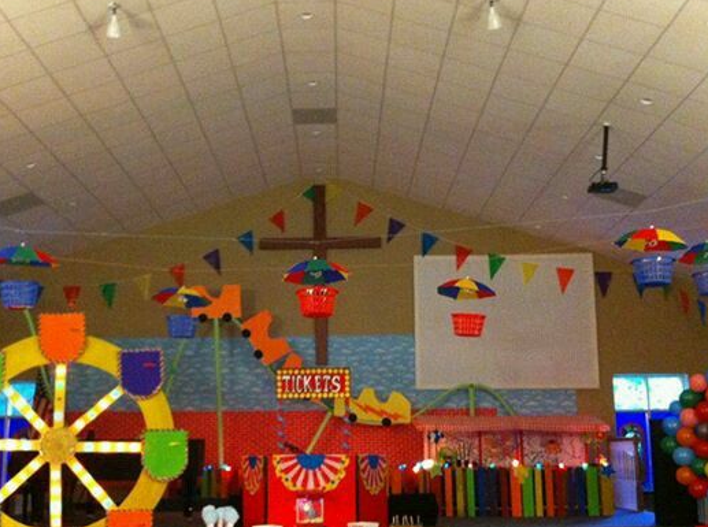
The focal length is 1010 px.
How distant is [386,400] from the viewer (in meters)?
16.7

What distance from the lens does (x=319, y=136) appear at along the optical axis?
15.2m

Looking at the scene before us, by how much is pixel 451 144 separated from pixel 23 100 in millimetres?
5872

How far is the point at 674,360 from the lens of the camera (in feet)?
55.4

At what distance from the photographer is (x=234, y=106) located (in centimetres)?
1309

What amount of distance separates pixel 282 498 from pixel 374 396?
265 inches

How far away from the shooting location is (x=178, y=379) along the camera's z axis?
1661 cm

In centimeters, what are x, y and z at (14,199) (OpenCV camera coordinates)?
(-452, -86, 1333)

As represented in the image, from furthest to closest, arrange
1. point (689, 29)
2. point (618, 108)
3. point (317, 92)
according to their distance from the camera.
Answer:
point (317, 92) > point (618, 108) > point (689, 29)

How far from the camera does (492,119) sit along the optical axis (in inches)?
494

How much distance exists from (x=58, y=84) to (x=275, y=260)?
23.3 ft

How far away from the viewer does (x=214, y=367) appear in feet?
54.9

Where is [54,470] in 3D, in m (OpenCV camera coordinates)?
(-3.19, 2.20, 10.62)

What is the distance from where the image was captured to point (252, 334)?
16572mm

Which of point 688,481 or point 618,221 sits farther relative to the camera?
point 618,221

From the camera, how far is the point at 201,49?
1103 centimetres

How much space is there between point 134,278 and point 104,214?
1.56m

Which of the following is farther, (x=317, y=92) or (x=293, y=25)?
(x=317, y=92)

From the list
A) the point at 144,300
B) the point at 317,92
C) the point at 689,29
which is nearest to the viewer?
the point at 689,29

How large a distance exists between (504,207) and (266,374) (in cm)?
476

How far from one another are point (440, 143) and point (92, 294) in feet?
21.9

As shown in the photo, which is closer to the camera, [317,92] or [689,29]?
[689,29]

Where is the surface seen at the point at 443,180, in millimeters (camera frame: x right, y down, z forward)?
(1365, -1282, 15642)
